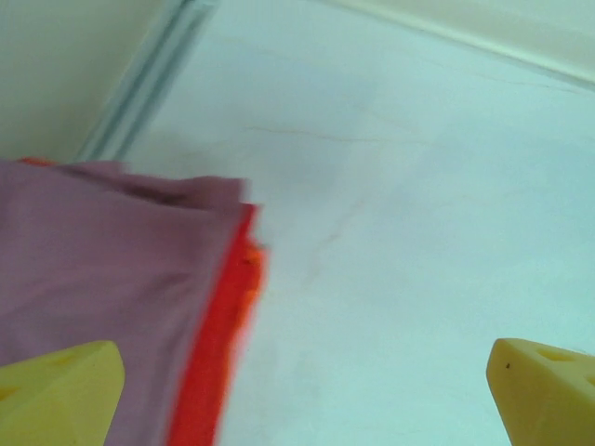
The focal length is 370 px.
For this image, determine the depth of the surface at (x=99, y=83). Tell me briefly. Roughly 35.9 centimetres from the viewpoint.
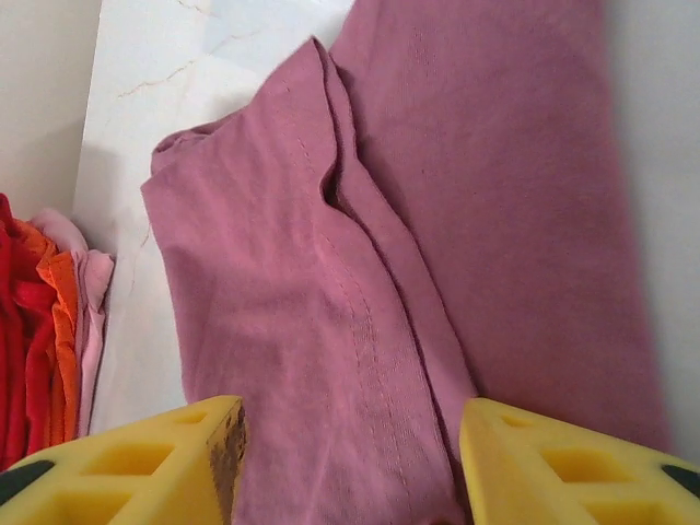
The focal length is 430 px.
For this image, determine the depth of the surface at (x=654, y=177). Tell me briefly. Roughly 8.4 centimetres from the viewpoint.
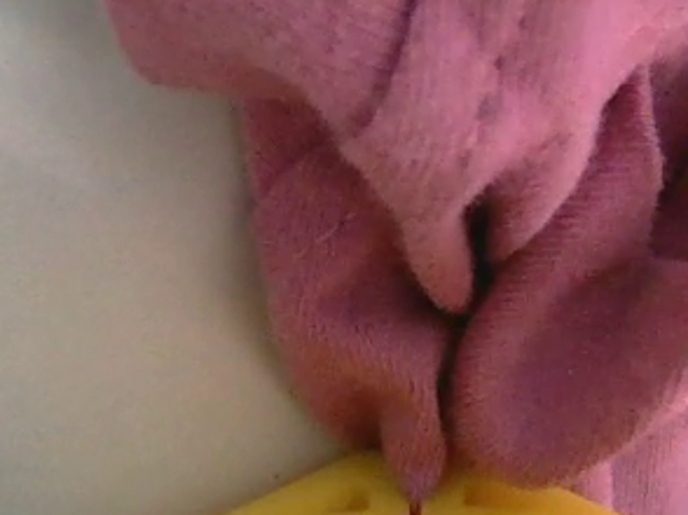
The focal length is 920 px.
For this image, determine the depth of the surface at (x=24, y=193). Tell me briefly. Roughly 6.1 centimetres from the viewpoint.
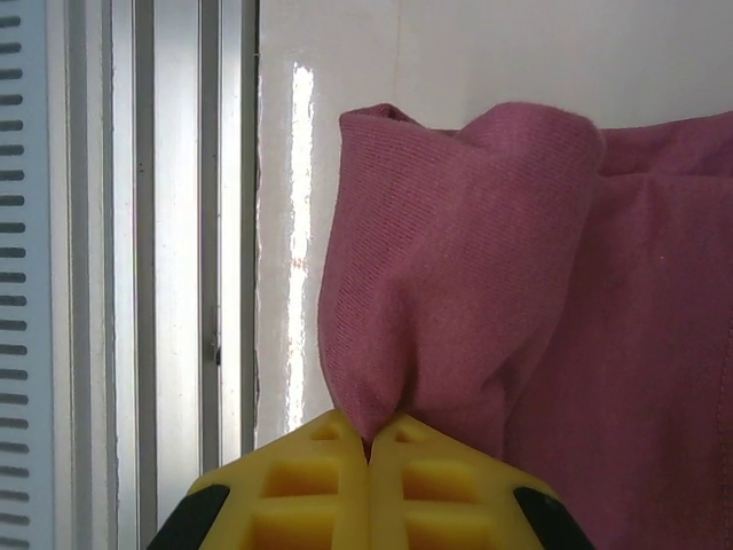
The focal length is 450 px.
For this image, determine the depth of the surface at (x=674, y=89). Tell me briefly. Roughly 14.8 centimetres from the viewpoint.
